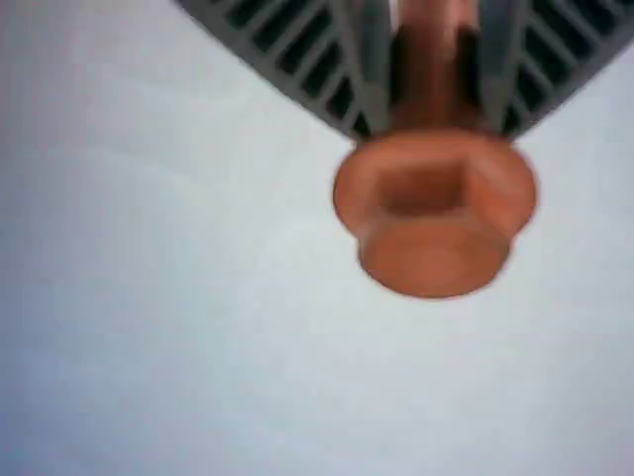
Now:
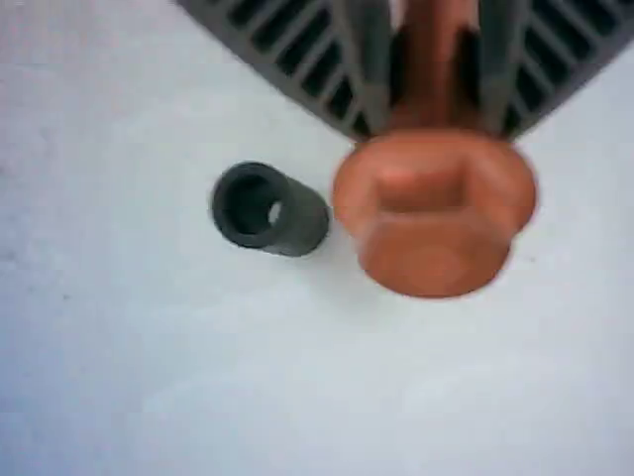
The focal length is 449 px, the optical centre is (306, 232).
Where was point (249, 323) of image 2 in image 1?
[503, 318]
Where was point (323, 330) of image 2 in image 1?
[556, 346]
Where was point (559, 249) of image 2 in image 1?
out of view
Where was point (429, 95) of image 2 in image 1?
on the gripper
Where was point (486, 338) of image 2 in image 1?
out of view
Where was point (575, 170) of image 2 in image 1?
out of view
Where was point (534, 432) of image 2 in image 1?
out of view
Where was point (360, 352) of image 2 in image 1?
[572, 373]
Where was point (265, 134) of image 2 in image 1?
[613, 170]
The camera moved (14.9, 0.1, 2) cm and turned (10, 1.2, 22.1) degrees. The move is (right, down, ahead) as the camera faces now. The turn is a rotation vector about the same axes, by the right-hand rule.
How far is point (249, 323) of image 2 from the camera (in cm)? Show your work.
Match in image 1: (503, 318)
Lens distortion: small
Without the rotation = (503, 318) rotated by (-10, -1.2, -22.1) degrees = (532, 317)
Shift in x = 532 - 249 = 283 px
Pixels from centre = 532 - 306 = 226 px
Depth = (focal length × move right - pixels from centre × move ahead) / shift = (449 × 14.9 - 226 × 2) / 283 = (6690.1 - 452) / 283 = 6238.1 / 283 = 22.0 cm
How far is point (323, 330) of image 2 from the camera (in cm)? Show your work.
Match in image 1: (556, 346)
Lens distortion: small
Without the rotation = (556, 346) rotated by (-10, -1.2, -22.1) degrees = (594, 323)
Shift in x = 594 - 323 = 271 px
Pixels from centre = 594 - 306 = 288 px
Depth = (focal length × move right - pixels from centre × move ahead) / shift = (449 × 14.9 - 288 × 2) / 271 = (6690.1 - 576) / 271 = 6114.1 / 271 = 22.6 cm
